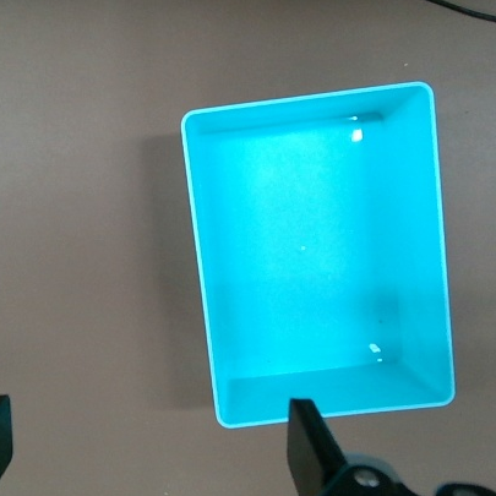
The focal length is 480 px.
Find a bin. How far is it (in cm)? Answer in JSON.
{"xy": [202, 260], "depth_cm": 48.4}
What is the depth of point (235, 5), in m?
0.54
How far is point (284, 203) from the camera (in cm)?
55.6
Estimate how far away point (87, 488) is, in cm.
60.2
